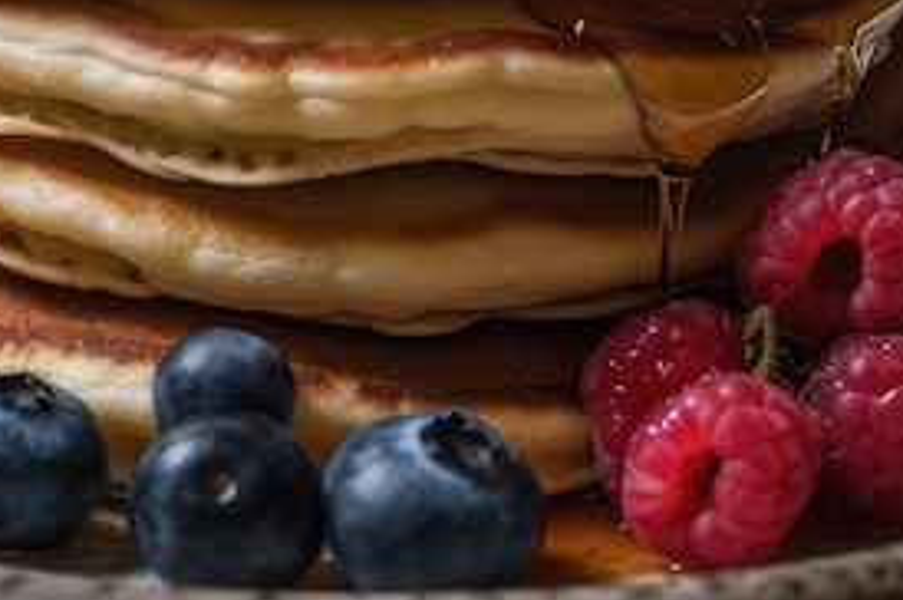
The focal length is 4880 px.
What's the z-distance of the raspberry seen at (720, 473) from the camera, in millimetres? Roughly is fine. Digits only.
384
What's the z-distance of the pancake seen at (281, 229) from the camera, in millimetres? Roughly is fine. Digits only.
405
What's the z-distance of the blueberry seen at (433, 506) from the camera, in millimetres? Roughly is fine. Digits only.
378
